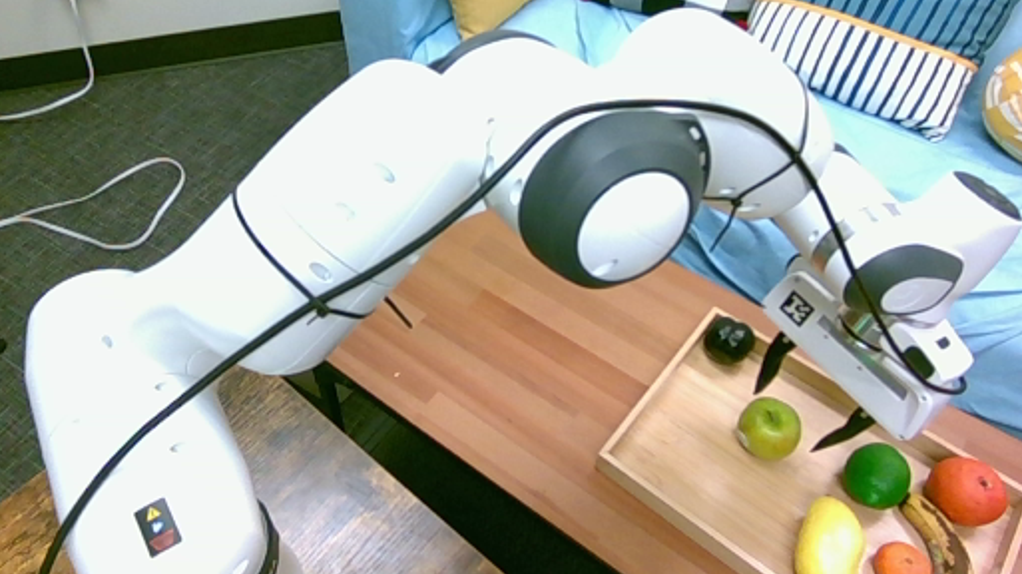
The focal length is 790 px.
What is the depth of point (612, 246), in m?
0.425
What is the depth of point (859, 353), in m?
0.811
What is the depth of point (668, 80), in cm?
48.2
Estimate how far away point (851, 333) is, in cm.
79.9
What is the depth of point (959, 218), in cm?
67.6
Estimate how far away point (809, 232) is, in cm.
72.0
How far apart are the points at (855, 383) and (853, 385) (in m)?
0.003
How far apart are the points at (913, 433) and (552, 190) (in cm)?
58.1
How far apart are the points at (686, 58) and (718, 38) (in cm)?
2.3
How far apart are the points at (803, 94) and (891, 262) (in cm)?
23.7
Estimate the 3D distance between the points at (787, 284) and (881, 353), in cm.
11.6
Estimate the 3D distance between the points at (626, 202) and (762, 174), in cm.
15.3
